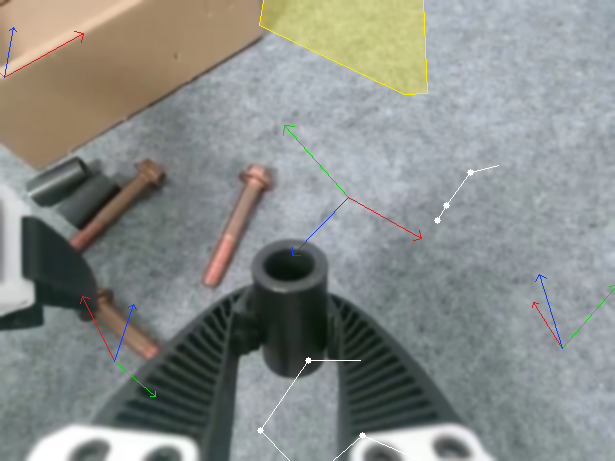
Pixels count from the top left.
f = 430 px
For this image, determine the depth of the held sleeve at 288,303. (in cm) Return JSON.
{"value_cm": 11}
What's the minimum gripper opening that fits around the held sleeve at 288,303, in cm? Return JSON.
{"value_cm": 2}
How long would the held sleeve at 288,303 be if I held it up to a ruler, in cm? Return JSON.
{"value_cm": 4}
